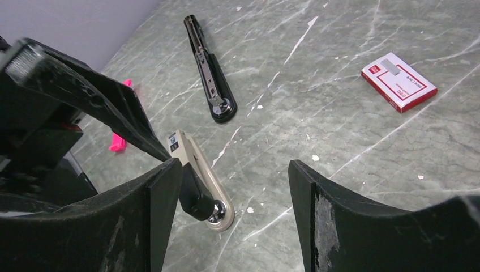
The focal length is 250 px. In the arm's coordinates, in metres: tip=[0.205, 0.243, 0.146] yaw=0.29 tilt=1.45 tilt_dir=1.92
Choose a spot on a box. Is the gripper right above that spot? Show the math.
Box: pixel (402, 86)
Going straight down, the gripper lands at: (296, 217)
Offset right in the picture ≈ 0.133 m
Offset up in the picture ≈ 0.118 m
Picture right, in the arm's axes = (cos(yaw), sin(yaw)) = (cos(0.29), sin(0.29)) = (0.958, 0.286)
Picture up, in the arm's axes = (-sin(yaw), cos(yaw)) = (-0.286, 0.958)
Move = offset right · picture right + offset up · picture up = 0.133 · (0.958, 0.286) + 0.118 · (-0.286, 0.958) = (0.094, 0.151) m
New position = tip + move = (0.205, 0.243) + (0.094, 0.151) = (0.299, 0.394) m
Length of the move = √(0.094² + 0.151²) = 0.178 m
Lined up (within 0.02 m)? 0.178 ≥ 0.02, so no
